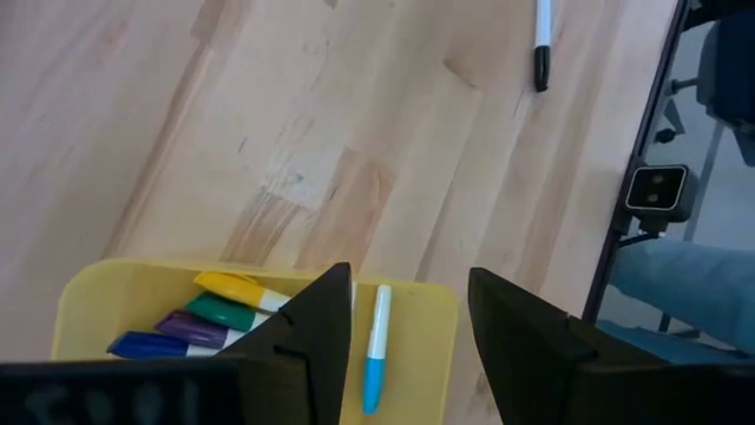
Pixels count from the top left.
Estimate the sideways and vertical offset of the yellow tray at (432, 309) from the gripper's line of sight.
[A] 2 centimeters to the right, then 8 centimeters down [B] 2 centimeters to the right, then 8 centimeters up [C] 2 centimeters to the left, then 8 centimeters up [D] 2 centimeters to the left, then 8 centimeters down
[A] 2 centimeters to the right, then 8 centimeters down
Tell me how much farther the gripper must advance to line up with the yellow tray at (432, 309).
[A] 11 centimeters [B] 16 centimeters [C] 5 centimeters [D] 7 centimeters
[A] 11 centimeters
